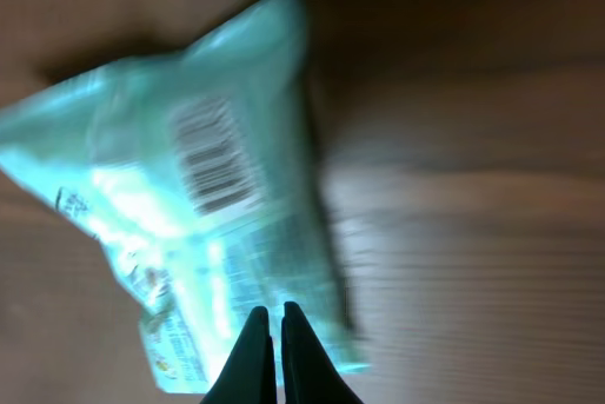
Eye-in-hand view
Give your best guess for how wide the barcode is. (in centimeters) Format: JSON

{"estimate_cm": 1.6}

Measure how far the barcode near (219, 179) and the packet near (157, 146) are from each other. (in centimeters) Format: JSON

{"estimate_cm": 1.8}

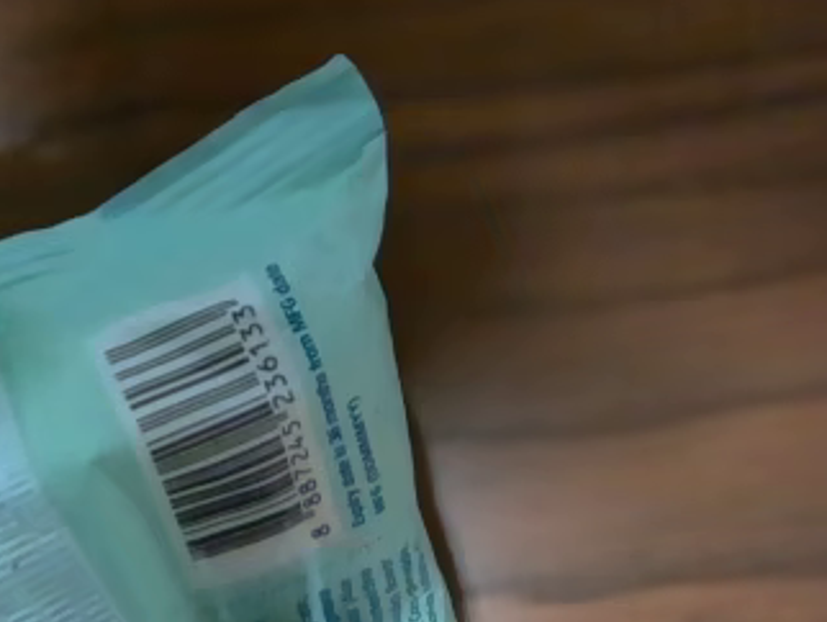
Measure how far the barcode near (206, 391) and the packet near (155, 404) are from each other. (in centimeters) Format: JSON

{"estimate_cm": 0.5}

